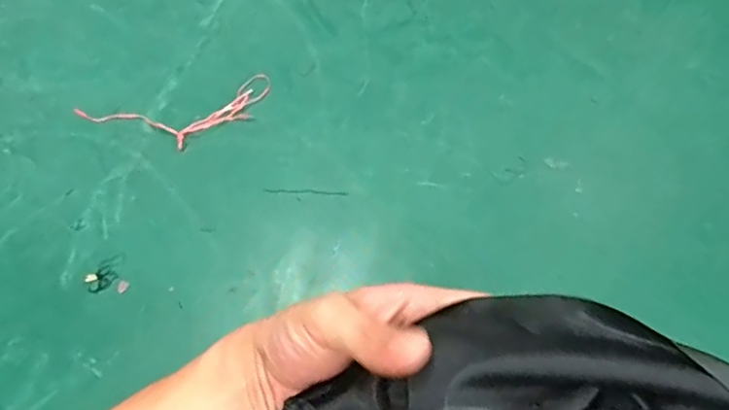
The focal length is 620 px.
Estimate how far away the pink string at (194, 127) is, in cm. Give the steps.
Edge pixels: (77, 115), (269, 79)
Real span ≈ 36.7 cm
Span in pixels = √((269 - 77)² + (115 - 79)²) = 195 px
Distance from the camera = focal length · real span / span in pixels = 620 · 36.7 / 195 = 116.7 cm
